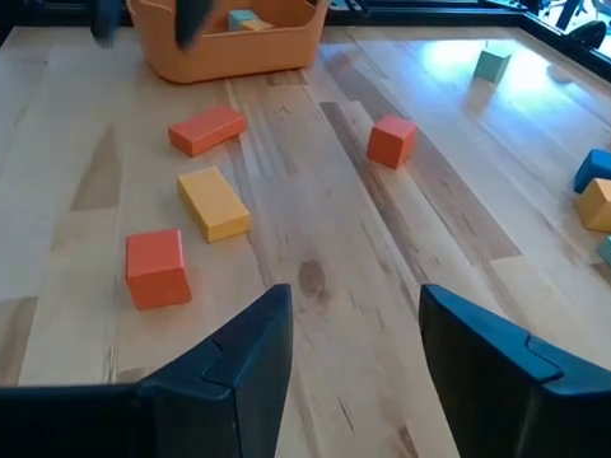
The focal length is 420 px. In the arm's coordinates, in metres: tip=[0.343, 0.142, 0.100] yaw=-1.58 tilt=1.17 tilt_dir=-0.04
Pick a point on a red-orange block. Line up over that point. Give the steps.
Red-orange block: at (209, 131)
Spot straight below the gripper: (329, 451)
Gap right in the picture: about -0.098 m
Gap up in the picture: about 0.234 m
Picture right, in the arm's axes = (cos(yaw), sin(yaw)) = (cos(-1.58), sin(-1.58)) = (-0.009, -1.000)
Picture up, in the arm's axes = (-sin(yaw), cos(yaw)) = (1.000, -0.009)
Move = gap right * picture right + gap up * picture up = -0.098 * (-0.009, -1.000) + 0.234 * (1.000, -0.009) = (0.235, 0.096) m
New position = tip + move = (0.343, 0.142) + (0.235, 0.096) = (0.578, 0.238) m
Distance to move = sqrt(0.235^2 + 0.096^2) = 0.254 m
Lined up already (within 0.02 m)? 0.254 >= 0.02, so no
